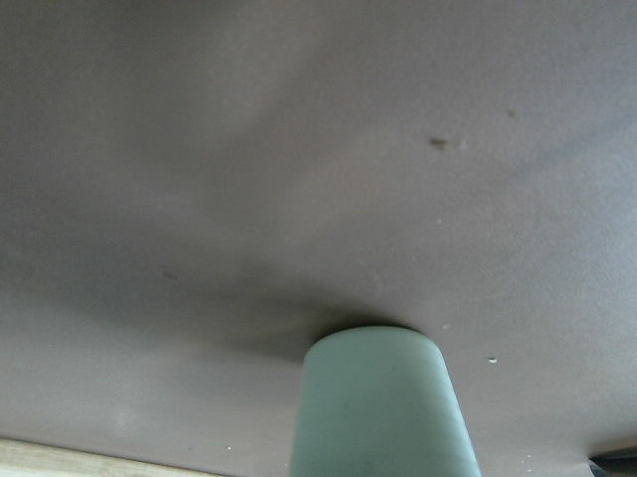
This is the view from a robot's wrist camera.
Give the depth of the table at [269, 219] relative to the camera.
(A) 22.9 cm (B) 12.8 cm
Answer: B
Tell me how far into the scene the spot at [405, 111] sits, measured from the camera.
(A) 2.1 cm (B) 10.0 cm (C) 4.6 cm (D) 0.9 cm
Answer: B
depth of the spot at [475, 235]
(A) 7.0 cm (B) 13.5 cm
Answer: B
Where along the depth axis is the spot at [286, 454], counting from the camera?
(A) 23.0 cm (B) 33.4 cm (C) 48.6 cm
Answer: B
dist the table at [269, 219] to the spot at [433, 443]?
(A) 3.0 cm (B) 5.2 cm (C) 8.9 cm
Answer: C
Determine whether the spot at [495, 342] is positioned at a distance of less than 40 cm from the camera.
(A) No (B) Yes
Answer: B
